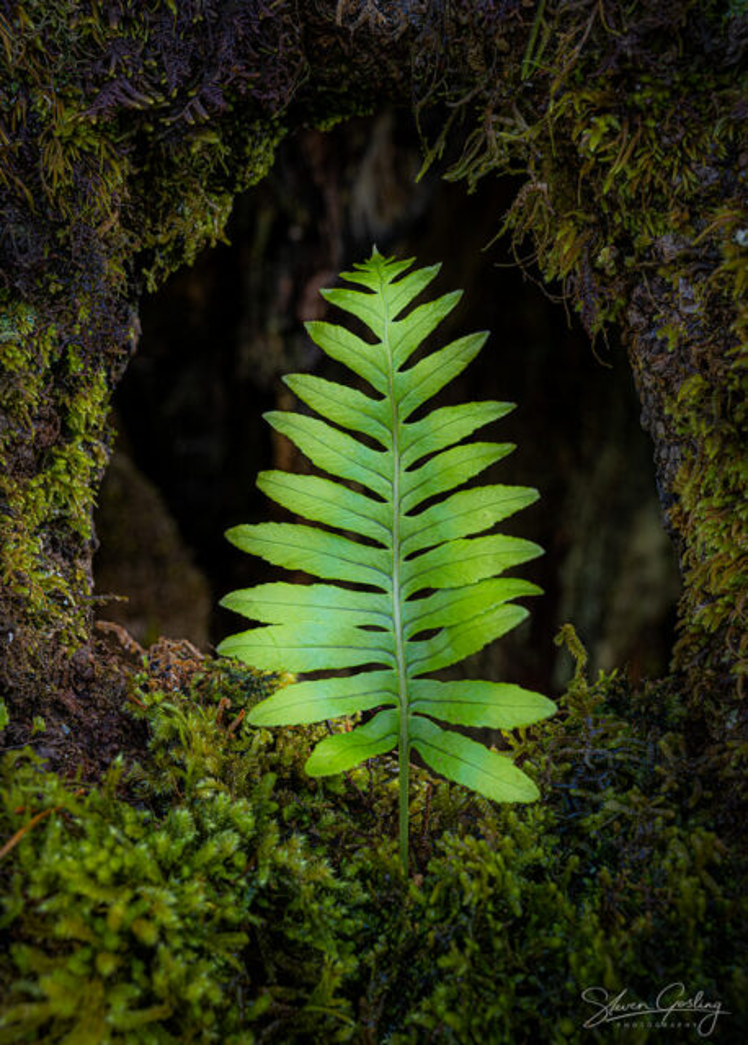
the fern stem at (394, 604) maximum length: 14.0 cm.
the fern stem at (394, 604) z-depth: 17.5 cm.
